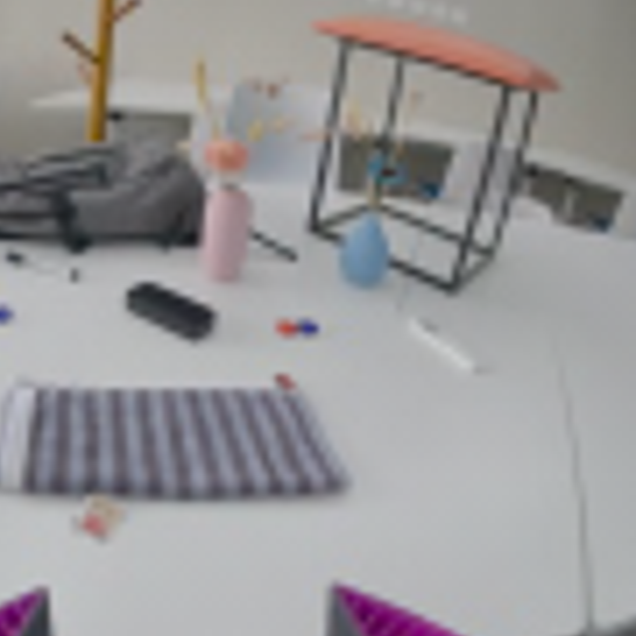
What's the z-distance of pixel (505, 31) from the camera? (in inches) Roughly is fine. 124in
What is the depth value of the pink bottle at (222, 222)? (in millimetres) 969mm
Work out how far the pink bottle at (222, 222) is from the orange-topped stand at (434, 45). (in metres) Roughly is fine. 0.49m
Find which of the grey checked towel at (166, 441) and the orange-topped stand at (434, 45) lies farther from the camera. The orange-topped stand
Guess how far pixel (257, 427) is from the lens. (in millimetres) 689mm
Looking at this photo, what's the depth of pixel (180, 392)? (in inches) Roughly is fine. 28in
